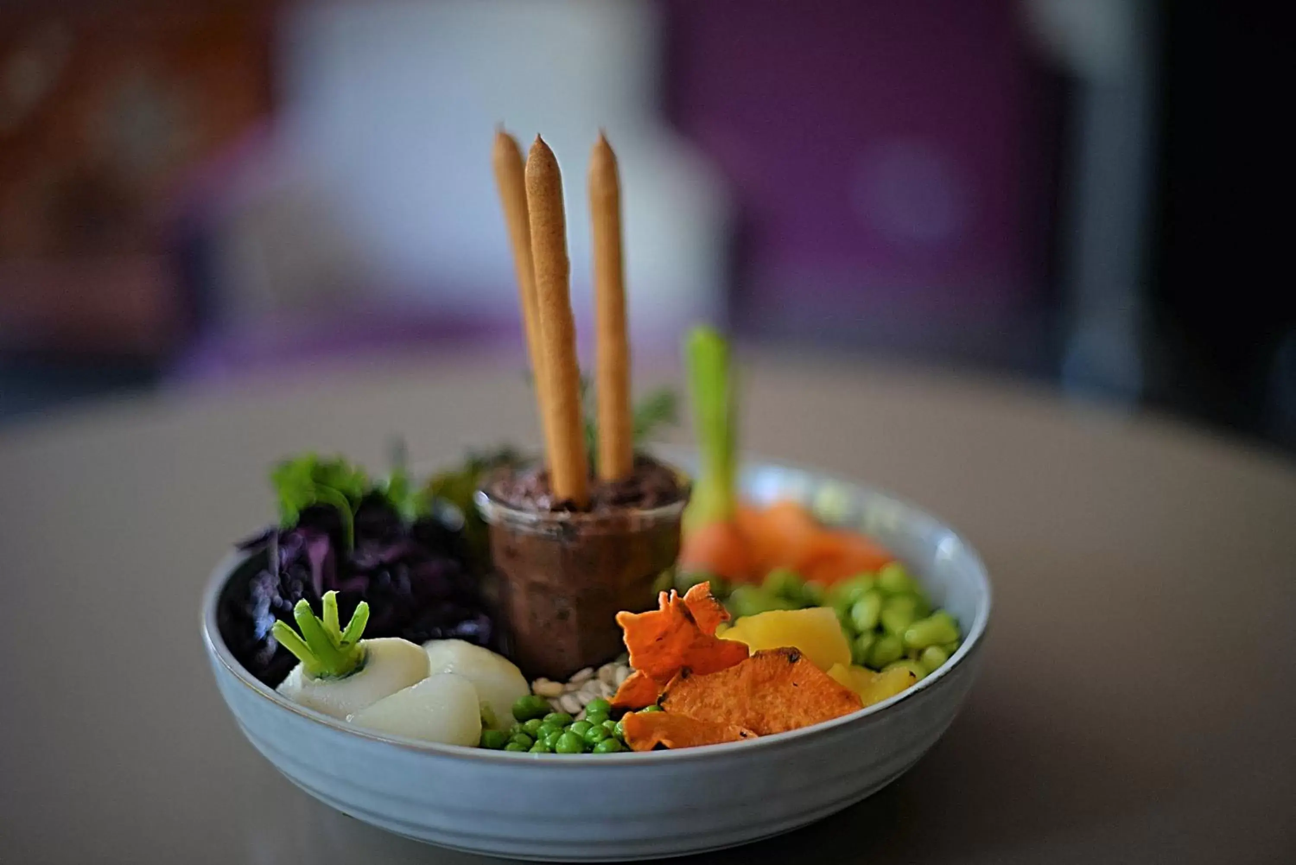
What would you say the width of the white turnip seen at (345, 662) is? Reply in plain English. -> The breadth of the white turnip seen at (345, 662) is about 4.1 centimeters.
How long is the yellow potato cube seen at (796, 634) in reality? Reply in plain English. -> Based on the photo, the length of the yellow potato cube seen at (796, 634) is estimated at 3.4 centimeters.
